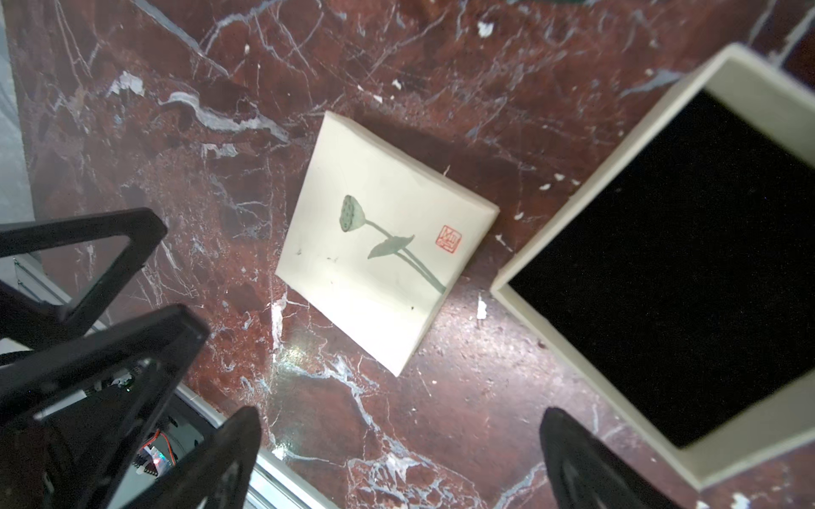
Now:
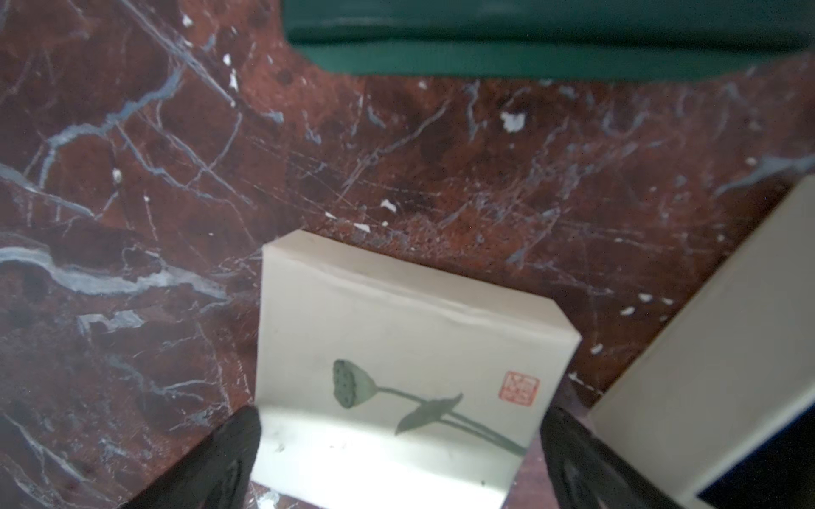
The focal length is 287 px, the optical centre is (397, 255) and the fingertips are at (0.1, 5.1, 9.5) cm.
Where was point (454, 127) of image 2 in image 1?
[447, 30]
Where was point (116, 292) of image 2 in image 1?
[227, 130]
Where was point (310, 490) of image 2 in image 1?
[307, 289]
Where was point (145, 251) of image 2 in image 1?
[250, 102]
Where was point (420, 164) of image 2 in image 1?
[421, 56]
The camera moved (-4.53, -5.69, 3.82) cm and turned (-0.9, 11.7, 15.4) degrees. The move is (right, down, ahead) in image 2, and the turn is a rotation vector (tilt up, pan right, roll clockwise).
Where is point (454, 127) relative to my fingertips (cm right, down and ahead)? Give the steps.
Same point in image 1: (447, 30)
Lens distortion: small
Corrected for the turn = (447, 30) rotated by (0.9, -11.7, -15.4) degrees = (326, 24)
Shift in x = 326 - 454 = -128 px
Pixels from centre = 326 - 397 = -71 px
Depth = (focal length * move right - pixels from centre * move ahead) / shift = (287 * (-4.53) - (-71) * 3.82) / (-128) = (-1300.11 - (-271.22)) / (-128) = -1028.89 / (-128) = 8.0 cm
Right of the camera ~ 1.6 cm
Down from the camera ~ -3.4 cm
From the fingertips = (right, down, depth) - fingertips = (1.6, -3.4, 8.0) - (0.1, 5.1, 9.5) = (1.5, -8.5, -1.5) cm
Would the fingertips close on that exact spot? no
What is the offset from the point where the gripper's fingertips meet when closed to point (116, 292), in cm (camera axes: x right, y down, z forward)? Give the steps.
Same point in image 1: (227, 130)
Lens distortion: small, but non-square pixels can throw off triangulation
Depth by eye ~ 12.1 cm
Right of the camera = (x - centre x) * depth / focal length = (116 - 397) * 12.1 / 287 = -11.8 cm
Down from the camera = (y - centre y) * depth / focal length = (292 - 255) * 12.1 / 287 = 1.6 cm
From the fingertips = (right, down, depth) - fingertips = (-11.8, 1.6, 12.1) - (0.1, 5.1, 9.5) = (-11.9, -3.5, 2.6) cm
Would the fingertips close on that exact spot? no
